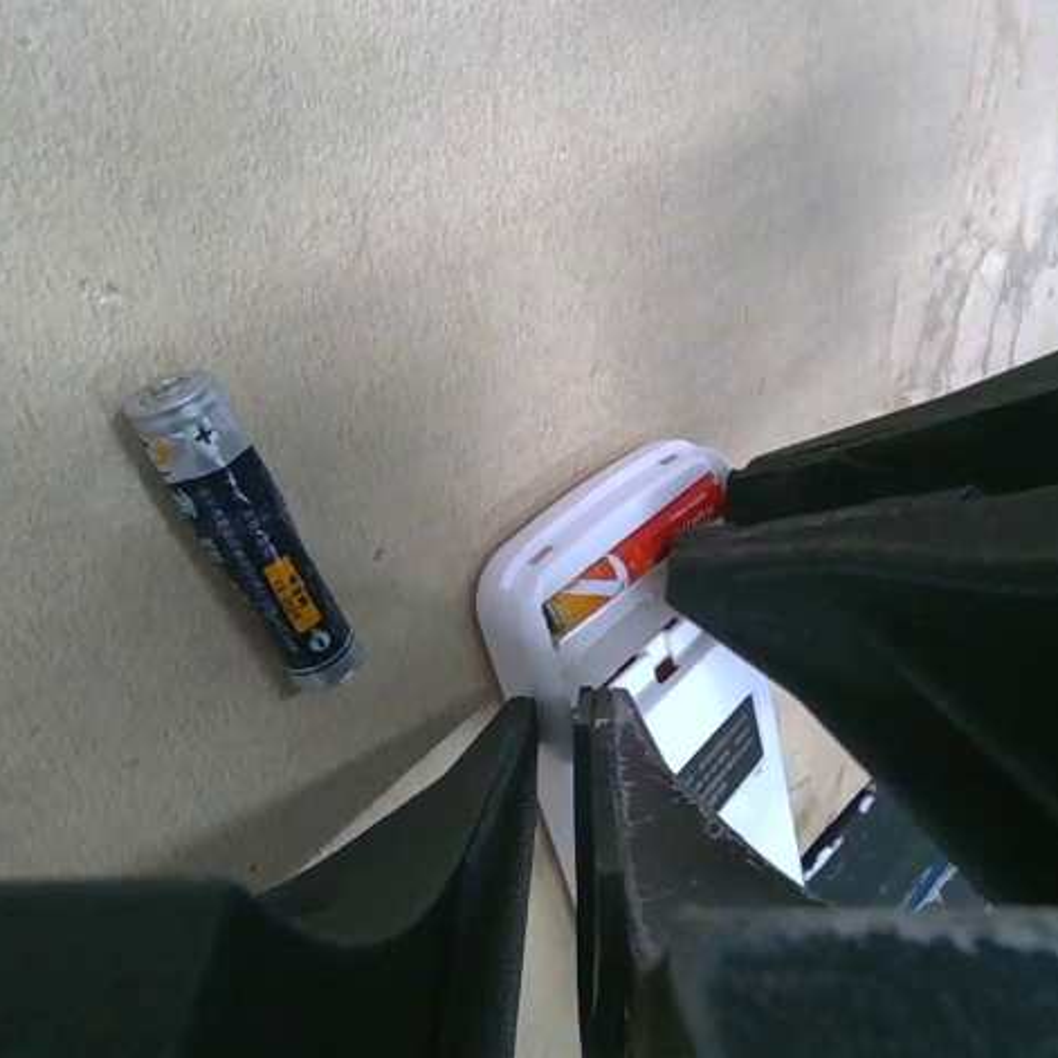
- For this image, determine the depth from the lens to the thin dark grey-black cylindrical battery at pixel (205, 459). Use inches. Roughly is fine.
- 4 in
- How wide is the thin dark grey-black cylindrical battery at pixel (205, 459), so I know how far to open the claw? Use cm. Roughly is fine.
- 1 cm
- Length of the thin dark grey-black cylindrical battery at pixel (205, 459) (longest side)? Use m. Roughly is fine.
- 0.04 m
